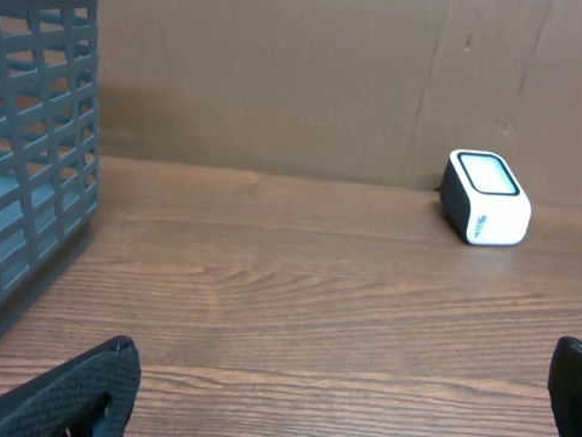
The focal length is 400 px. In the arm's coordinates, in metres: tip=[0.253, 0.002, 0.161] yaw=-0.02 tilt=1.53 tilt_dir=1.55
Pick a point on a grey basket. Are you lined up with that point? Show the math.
Grey basket: pixel (22, 43)
Going straight down, the gripper lands: below the picture
Error right in the picture ≈ -0.199 m
Error up in the picture ≈ 0.190 m
Picture right, in the arm's axes = (cos(yaw), sin(yaw)) = (cos(-0.02), sin(-0.02)) = (1.000, -0.020)
Picture up, in the arm's axes = (-sin(yaw), cos(yaw)) = (0.020, 1.000)
Move = error right × picture right + error up × picture up = -0.199 × (1.000, -0.020) + 0.190 × (0.020, 1.000) = (-0.195, 0.194) m
Target = tip + move = (0.253, 0.002) + (-0.195, 0.194) = (0.058, 0.196) m
Length of the move = √((-0.195)² + 0.194²) = 0.275 m
Lined up (within 0.02 m)? 0.275 ≥ 0.02, so no
